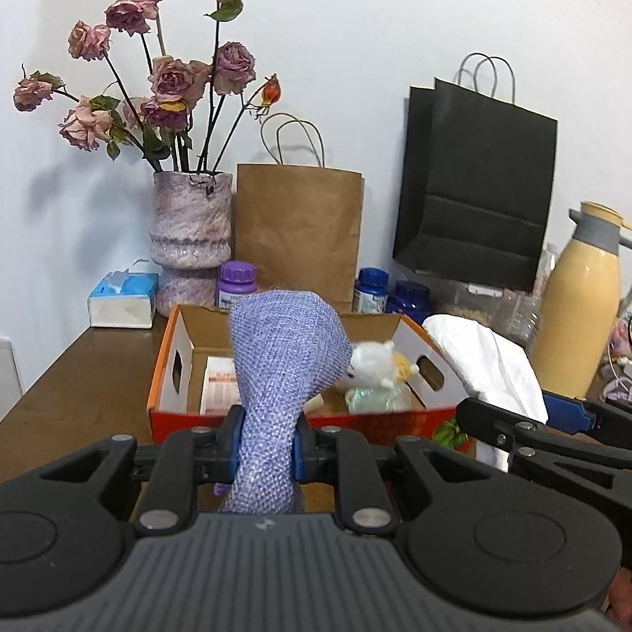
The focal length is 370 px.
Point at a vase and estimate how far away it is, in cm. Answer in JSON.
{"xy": [191, 226], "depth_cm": 51.2}
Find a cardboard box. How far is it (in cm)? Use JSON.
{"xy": [197, 331], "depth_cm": 48.3}
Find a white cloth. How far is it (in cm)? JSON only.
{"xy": [494, 371], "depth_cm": 17.2}
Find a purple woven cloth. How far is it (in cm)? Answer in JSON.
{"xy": [289, 340], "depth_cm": 15.5}
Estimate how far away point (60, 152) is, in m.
0.580
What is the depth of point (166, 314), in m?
0.587
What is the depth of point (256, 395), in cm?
12.8
